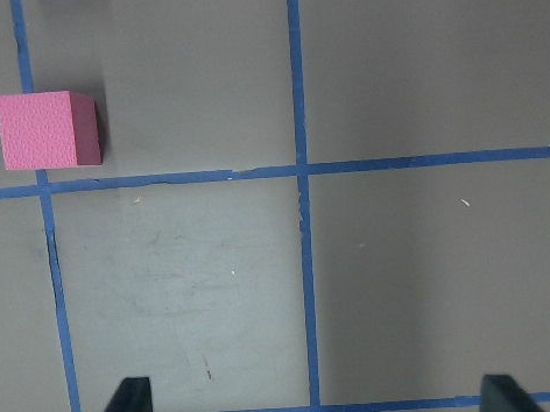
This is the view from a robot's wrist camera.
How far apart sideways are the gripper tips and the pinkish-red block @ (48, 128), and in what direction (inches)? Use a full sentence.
The side-to-side move that centers the gripper on the pinkish-red block @ (48, 128) is 7.9 in left.
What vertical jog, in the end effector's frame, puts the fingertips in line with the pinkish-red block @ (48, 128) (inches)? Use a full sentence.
The up/down move of the end effector in its own frame that lines it up with the pinkish-red block @ (48, 128) is 3.1 in up.
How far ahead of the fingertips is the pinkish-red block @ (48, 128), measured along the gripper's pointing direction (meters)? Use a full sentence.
In the gripper's forward direction, the gap from the tips to the pinkish-red block @ (48, 128) measures 0.295 m.
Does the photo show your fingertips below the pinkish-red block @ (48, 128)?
Yes.
